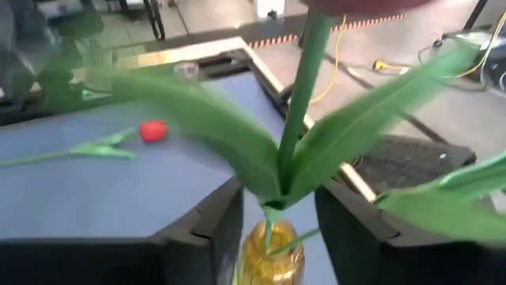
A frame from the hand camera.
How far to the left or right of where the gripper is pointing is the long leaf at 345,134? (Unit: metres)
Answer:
0.021 m right
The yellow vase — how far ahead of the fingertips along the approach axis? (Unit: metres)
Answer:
about 0.066 m
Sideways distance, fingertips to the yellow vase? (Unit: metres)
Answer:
0.006 m left
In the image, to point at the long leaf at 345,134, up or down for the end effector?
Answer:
up
